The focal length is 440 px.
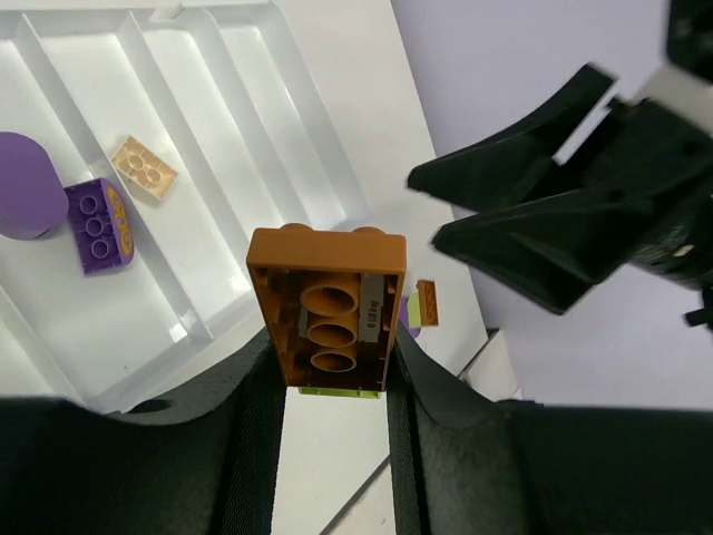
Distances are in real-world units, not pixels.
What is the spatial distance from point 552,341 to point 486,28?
567 mm

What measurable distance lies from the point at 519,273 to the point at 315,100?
375 millimetres

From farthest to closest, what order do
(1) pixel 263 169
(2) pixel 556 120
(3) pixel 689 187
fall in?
1. (1) pixel 263 169
2. (2) pixel 556 120
3. (3) pixel 689 187

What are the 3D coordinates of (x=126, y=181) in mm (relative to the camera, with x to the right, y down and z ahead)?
(-177, -69, 335)

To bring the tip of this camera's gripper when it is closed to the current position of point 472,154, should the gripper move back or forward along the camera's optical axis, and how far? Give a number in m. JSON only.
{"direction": "forward", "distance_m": 0.095}

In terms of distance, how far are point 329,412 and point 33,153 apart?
36.0cm

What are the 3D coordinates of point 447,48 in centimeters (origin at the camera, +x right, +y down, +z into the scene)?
(16.2, -38.9, 75.9)

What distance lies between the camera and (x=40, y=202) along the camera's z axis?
27.5 cm

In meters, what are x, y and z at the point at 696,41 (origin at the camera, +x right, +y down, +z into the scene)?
(0.164, -0.110, 0.208)

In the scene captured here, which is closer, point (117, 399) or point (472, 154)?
point (472, 154)

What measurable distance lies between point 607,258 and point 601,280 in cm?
1.2

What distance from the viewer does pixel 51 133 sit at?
0.315 metres

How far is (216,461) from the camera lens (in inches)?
2.52

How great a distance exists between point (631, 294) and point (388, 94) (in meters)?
0.521

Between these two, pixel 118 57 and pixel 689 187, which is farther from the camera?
pixel 118 57

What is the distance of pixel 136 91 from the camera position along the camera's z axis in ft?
1.213

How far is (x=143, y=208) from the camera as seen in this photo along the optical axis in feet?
1.177

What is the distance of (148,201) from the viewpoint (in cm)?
36.3

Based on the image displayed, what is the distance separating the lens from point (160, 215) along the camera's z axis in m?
0.370

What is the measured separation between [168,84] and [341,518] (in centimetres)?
47.2

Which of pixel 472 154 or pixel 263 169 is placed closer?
pixel 472 154

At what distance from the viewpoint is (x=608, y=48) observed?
63.5 cm

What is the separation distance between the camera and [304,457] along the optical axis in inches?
17.66

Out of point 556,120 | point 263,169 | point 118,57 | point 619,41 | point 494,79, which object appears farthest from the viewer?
point 494,79

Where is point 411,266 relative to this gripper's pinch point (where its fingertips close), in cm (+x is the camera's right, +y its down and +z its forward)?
(9.2, -2.3, 51.9)

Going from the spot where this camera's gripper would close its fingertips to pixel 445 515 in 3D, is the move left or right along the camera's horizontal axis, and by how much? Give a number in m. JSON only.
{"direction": "right", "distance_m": 0.019}

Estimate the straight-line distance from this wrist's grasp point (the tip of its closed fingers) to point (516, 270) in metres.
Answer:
0.109
